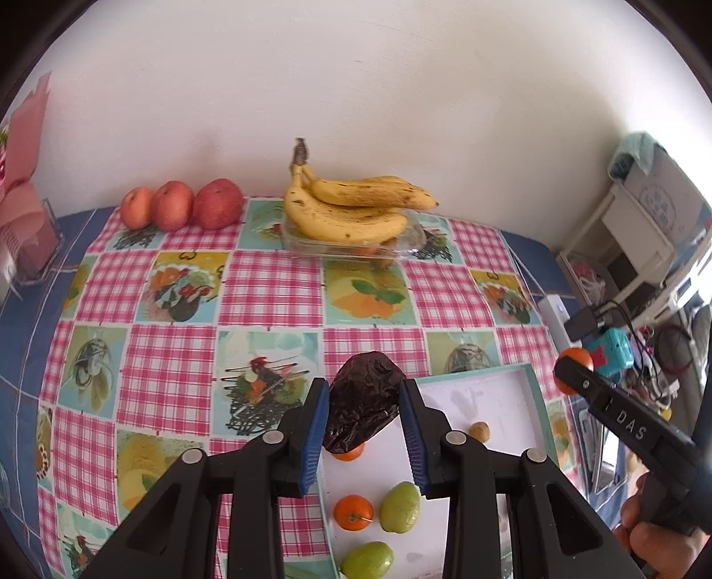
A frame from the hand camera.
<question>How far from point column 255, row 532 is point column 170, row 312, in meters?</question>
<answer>0.315 m</answer>
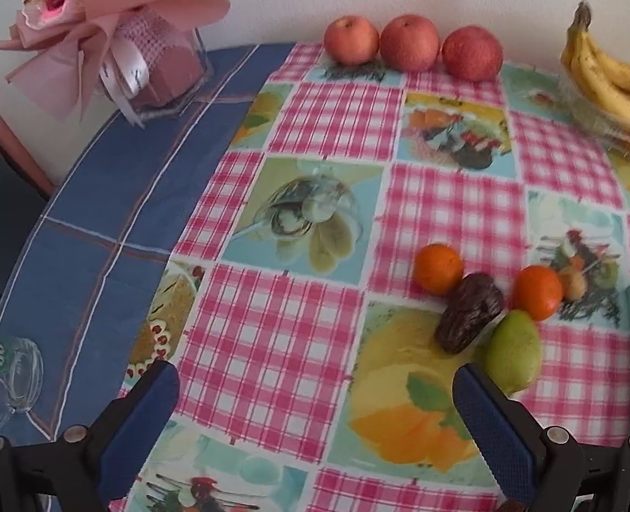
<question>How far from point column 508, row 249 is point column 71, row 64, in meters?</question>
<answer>0.476 m</answer>
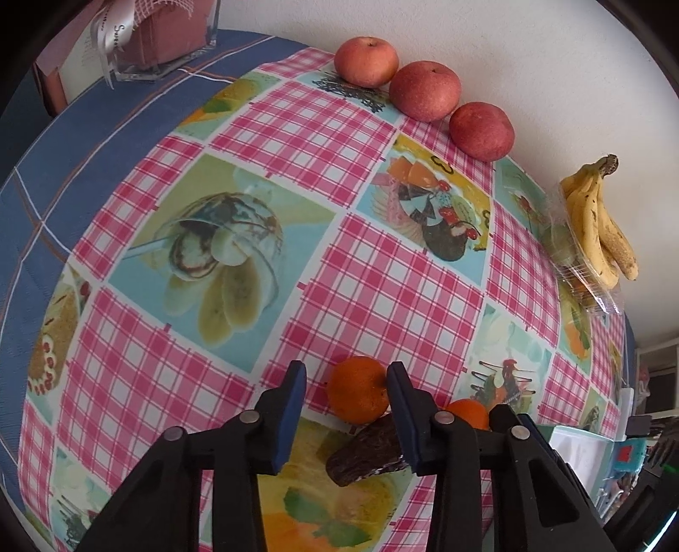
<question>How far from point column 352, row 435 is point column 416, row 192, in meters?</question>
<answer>0.182 m</answer>
